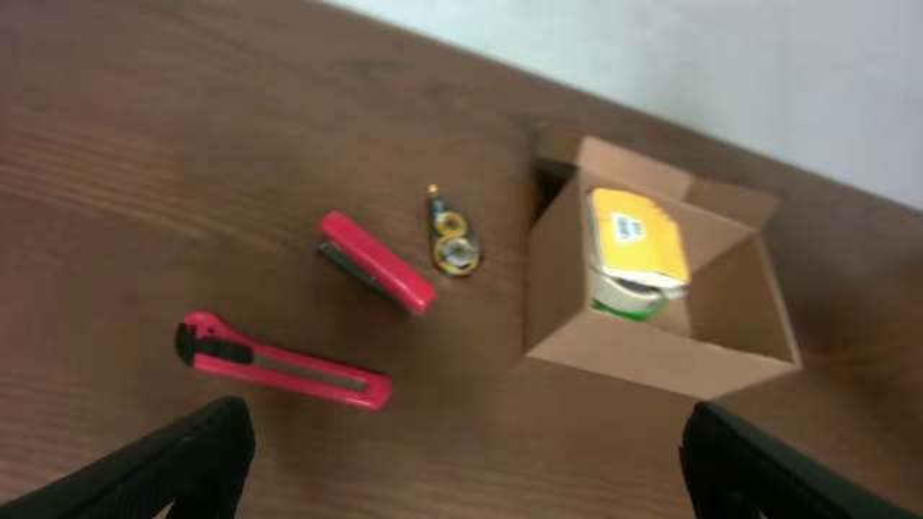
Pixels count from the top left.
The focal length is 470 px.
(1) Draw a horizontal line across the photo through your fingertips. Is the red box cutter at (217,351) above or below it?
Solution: above
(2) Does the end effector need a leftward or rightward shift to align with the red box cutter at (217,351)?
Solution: left
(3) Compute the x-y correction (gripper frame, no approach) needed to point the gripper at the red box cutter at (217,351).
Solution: 161 mm left / 114 mm down
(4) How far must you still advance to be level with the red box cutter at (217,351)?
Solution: approximately 175 mm
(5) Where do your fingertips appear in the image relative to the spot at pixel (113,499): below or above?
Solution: above
